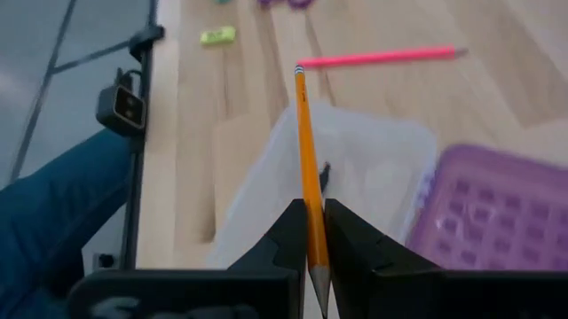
Seen from the camera, of the point at (465, 55) and the point at (207, 36) the further one is the point at (207, 36).
Checking the point at (197, 262) against the point at (174, 21), the farther from the camera turns out to be the point at (174, 21).
Seen from the camera, the point at (179, 43) lies at a depth of 407 mm.
Along the camera's viewing axis, the point at (406, 120) is 262 mm out.
As the crow flies, the point at (174, 21) to the point at (378, 146) is 367 mm.
